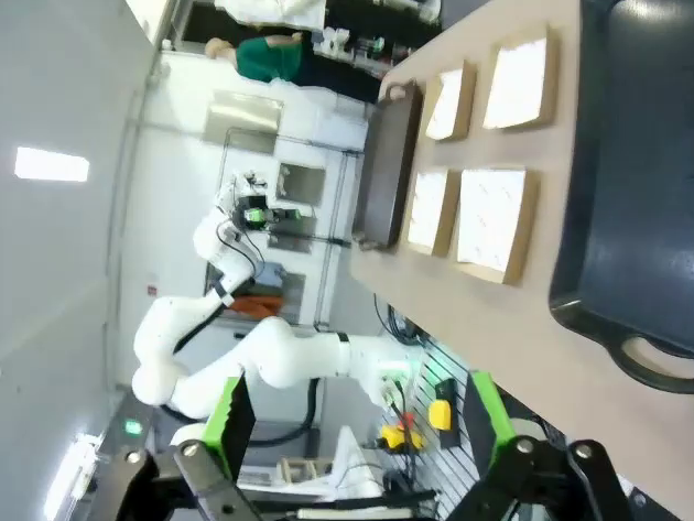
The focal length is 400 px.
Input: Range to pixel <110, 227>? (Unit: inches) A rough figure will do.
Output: Roughly 132 in.
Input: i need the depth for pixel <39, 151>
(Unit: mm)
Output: Its depth is about 1867 mm.
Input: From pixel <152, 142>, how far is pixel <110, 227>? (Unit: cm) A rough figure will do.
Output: They're about 96 cm apart.
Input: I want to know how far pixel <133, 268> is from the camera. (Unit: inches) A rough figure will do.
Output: Looks like 148 in.
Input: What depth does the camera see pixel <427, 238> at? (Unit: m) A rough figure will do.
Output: That's 0.68 m.
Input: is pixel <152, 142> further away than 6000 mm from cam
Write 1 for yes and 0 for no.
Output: 0
